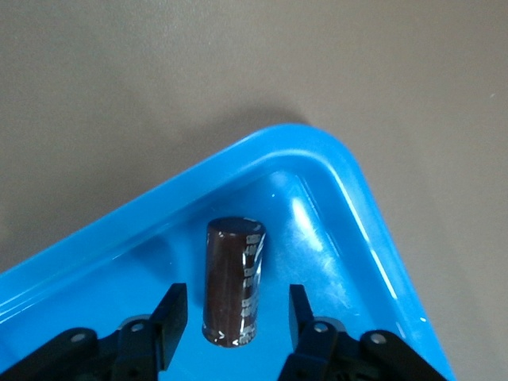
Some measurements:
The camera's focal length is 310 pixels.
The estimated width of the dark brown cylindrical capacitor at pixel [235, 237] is 1 in.
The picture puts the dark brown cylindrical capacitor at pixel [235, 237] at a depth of 5 in.
